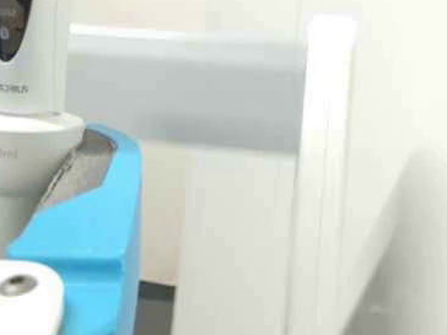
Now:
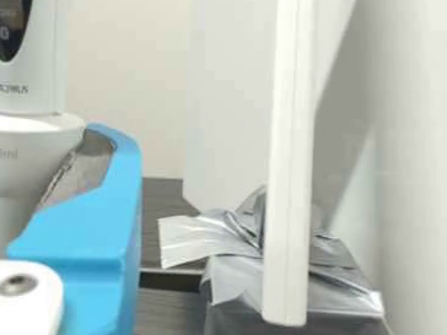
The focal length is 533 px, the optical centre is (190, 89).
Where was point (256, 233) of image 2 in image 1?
out of view
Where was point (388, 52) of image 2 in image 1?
out of view
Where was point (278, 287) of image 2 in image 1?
out of view
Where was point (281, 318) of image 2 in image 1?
out of view
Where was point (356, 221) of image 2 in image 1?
out of view
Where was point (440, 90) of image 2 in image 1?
out of view
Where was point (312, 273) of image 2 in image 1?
out of view
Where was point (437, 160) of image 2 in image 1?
out of view
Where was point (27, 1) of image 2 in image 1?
moved
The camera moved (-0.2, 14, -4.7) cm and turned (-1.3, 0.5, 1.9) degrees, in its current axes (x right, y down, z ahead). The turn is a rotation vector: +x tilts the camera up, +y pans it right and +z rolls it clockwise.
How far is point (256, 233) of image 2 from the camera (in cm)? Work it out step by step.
In image 1: out of view, so can't triangulate
Depth by eye ≈ 33.9 cm
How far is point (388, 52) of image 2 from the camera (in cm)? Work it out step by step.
In image 1: out of view, so can't triangulate
Depth by eye ≈ 32.3 cm
